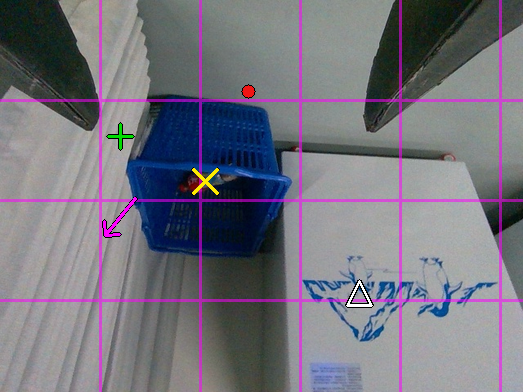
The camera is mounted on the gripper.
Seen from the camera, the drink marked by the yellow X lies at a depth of 0.988 meters.
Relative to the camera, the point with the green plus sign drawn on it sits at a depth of 0.566 meters.
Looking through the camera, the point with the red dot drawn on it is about 0.787 meters away.
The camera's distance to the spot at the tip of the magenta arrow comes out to 0.519 meters.
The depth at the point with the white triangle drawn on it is 0.699 meters.
